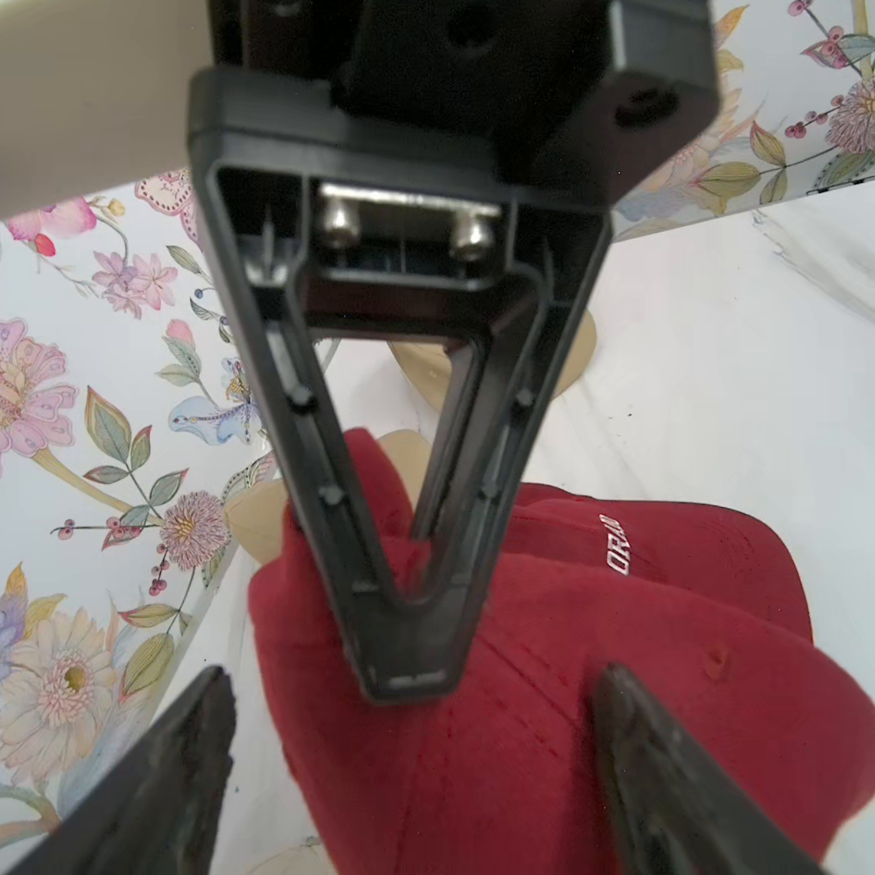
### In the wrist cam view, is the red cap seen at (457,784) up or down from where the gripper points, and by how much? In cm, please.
down: 0.4 cm

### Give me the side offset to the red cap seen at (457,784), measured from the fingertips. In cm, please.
right: 0.7 cm

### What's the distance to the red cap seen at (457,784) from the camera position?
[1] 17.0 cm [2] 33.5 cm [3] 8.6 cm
[3] 8.6 cm

